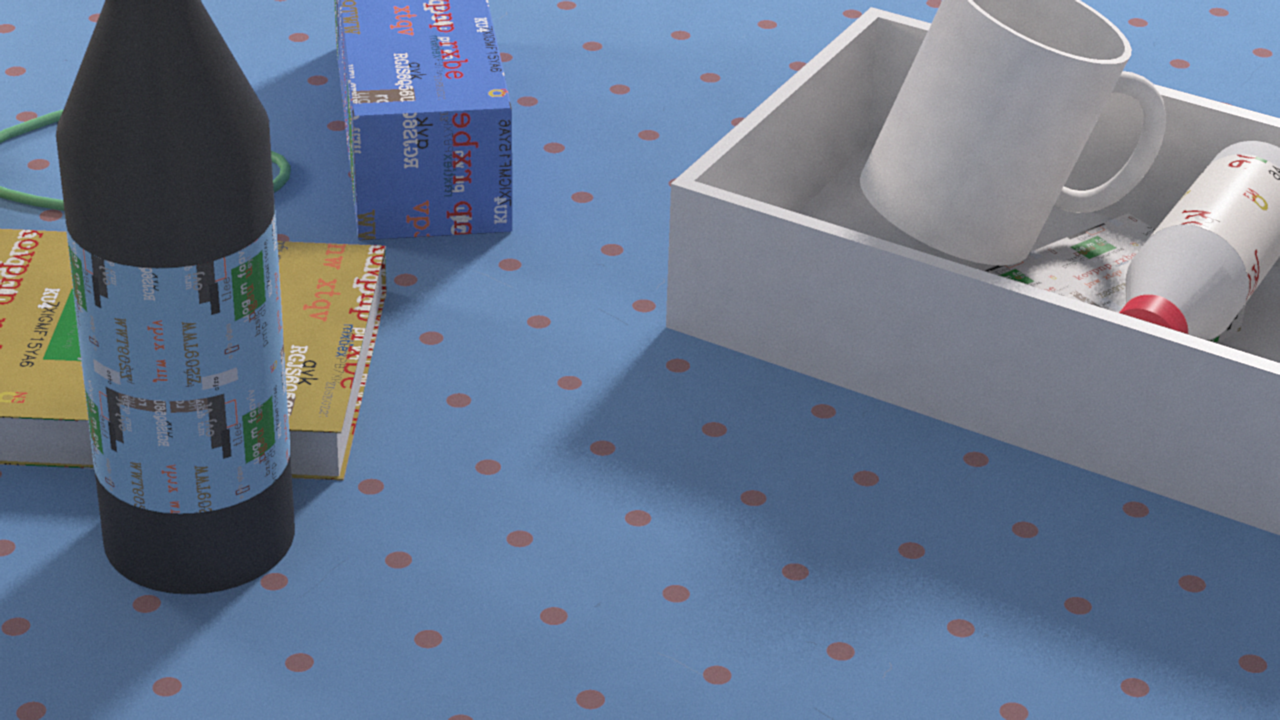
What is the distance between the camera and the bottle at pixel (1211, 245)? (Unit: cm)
approximately 110.2 centimeters
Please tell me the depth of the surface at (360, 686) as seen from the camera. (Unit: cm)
approximately 97.2 centimeters
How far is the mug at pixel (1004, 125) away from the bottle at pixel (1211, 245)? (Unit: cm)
approximately 10.1 centimeters
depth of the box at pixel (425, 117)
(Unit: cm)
approximately 119.7 centimeters
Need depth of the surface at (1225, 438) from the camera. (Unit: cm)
approximately 105.2 centimeters
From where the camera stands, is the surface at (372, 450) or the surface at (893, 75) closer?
the surface at (372, 450)
